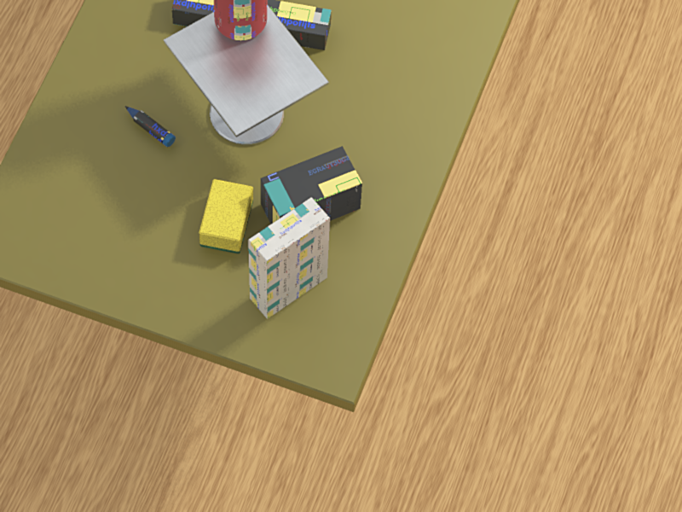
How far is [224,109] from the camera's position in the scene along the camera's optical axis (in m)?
2.886

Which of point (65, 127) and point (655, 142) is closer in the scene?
point (65, 127)

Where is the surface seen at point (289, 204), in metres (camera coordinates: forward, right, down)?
(2.898, -0.068, -0.068)

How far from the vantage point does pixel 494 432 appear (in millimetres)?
3821

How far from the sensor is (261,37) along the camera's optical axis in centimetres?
293.8

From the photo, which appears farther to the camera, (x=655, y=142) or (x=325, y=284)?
(x=655, y=142)

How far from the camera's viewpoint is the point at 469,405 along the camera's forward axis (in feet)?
12.607

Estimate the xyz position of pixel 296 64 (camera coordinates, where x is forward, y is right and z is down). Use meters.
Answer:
(2.920, -0.060, -0.255)

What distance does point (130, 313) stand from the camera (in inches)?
114.20

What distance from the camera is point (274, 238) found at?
2.766 m

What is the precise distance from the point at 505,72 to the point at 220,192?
4.368 ft

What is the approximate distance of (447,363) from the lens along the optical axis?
3878 mm

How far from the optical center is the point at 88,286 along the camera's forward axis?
2917mm

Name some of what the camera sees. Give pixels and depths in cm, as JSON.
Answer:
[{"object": "marker", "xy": [152, 126], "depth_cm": 301.1}, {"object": "box", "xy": [314, 182], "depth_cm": 291.4}]

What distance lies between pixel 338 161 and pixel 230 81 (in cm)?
17.9

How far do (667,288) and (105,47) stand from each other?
131.5 centimetres

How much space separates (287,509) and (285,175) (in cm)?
98.9

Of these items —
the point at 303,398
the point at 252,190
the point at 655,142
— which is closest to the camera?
the point at 252,190
